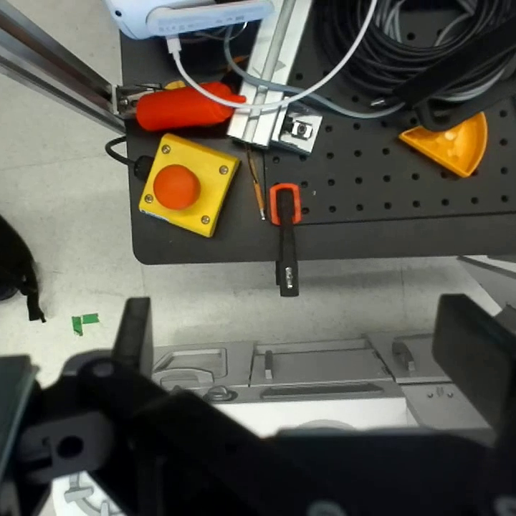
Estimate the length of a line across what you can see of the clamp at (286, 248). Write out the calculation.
Physical size ≈ 10.9 cm
Edge pixels: (284, 183), (289, 295)
Size in the image = sqrt((289 - 284)^2 + (295 - 183)^2) = 112 px
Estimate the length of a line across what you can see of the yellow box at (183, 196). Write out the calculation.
Physical size ≈ 7.7 cm
Edge pixels: (173, 224), (202, 146)
Size in the image = sqrt((202 - 173)^2 + (224 - 146)^2) = 83 px
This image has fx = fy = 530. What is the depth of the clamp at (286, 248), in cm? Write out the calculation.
Depth = focal length * physical size / size in the image = 530 * 10.9 / 112 = 51.6 cm
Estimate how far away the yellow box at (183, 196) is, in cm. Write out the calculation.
Depth = focal length * physical size / size in the image = 530 * 7.7 / 83 = 49.2 cm
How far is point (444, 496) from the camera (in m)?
0.081
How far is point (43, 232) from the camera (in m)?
1.380
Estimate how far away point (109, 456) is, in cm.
11.5
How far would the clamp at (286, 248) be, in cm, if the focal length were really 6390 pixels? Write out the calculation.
Depth = focal length * physical size / size in the image = 6390 * 10.9 / 112 = 621.9 cm
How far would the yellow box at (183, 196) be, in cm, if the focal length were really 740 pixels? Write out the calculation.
Depth = focal length * physical size / size in the image = 740 * 7.7 / 83 = 68.7 cm
